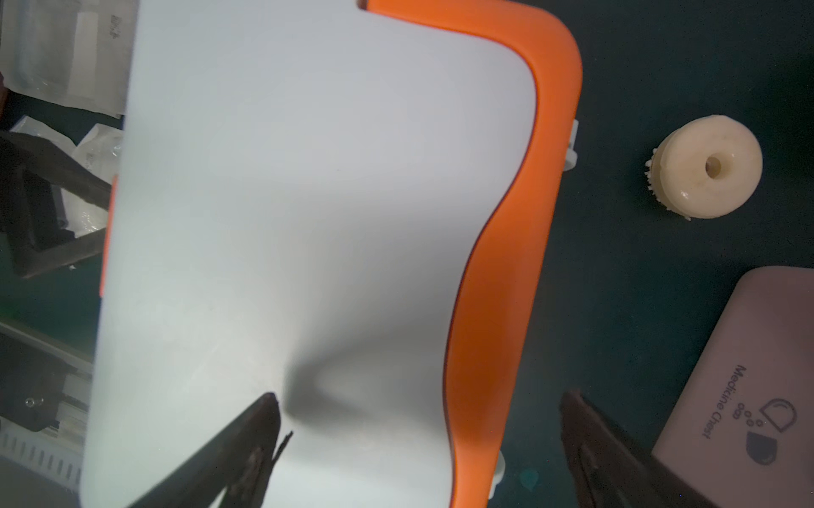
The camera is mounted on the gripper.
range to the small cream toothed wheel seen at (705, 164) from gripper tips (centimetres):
27.7
